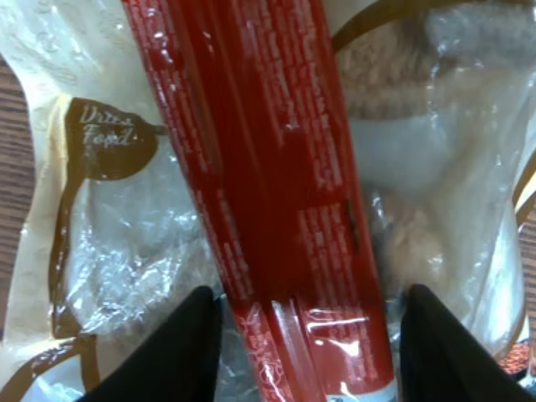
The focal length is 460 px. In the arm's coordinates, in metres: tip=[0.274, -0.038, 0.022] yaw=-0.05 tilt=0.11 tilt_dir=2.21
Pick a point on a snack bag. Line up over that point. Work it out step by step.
Snack bag: at (526, 55)
Where the gripper would land: (309, 232)
Error right in the picture ≈ 0.046 m
Error up in the picture ≈ 0.050 m
Picture right, in the arm's axes = (cos(yaw), sin(yaw)) = (cos(-0.05), sin(-0.05)) = (0.999, -0.050)
Picture up, in the arm's axes = (-sin(yaw), cos(yaw)) = (0.050, 0.999)
Move = error right * picture right + error up * picture up = 0.046 * (0.999, -0.050) + 0.050 * (0.050, 0.999) = (0.048, 0.048) m
Target = tip + move = (0.274, -0.038) + (0.048, 0.048) = (0.322, 0.010) m
Length of the move = sqrt(0.048^2 + 0.048^2) = 0.068 m
Lined up before the move (within 0.02 m)? 0.068 >= 0.02, so no
